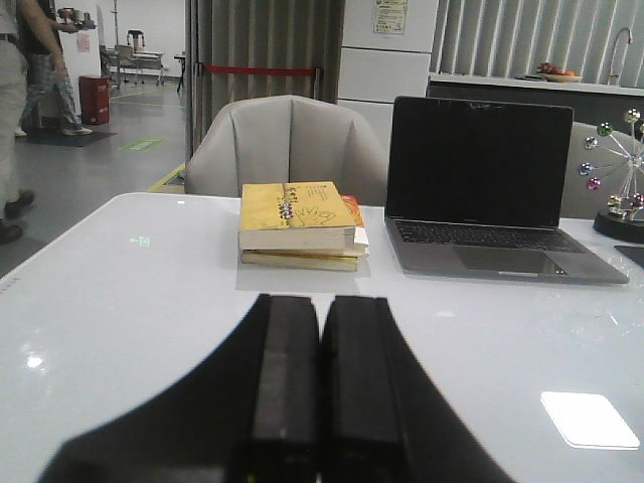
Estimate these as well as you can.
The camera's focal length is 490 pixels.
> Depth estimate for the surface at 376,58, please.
327.2 centimetres
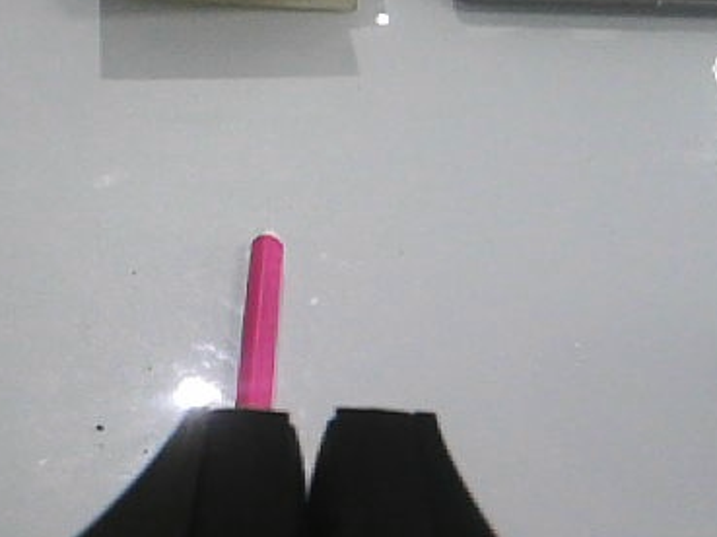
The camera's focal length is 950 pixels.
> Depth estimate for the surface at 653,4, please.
59.7 centimetres
